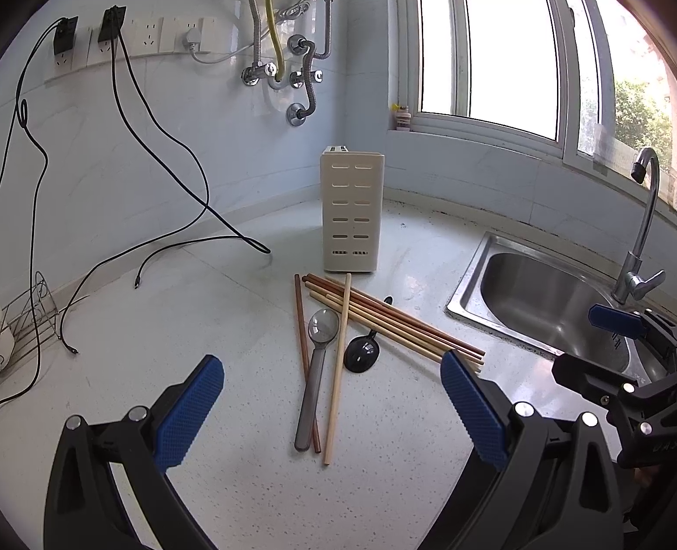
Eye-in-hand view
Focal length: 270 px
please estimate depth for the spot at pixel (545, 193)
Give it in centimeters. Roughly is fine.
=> About 49 centimeters
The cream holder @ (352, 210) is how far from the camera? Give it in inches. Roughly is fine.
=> About 13 inches
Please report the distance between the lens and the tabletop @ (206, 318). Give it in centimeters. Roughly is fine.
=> About 29 centimeters
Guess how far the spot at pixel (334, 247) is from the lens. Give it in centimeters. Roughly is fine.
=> About 36 centimeters
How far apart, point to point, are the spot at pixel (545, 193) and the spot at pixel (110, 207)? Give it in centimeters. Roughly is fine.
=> About 91 centimeters
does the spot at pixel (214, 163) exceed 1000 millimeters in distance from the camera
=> No
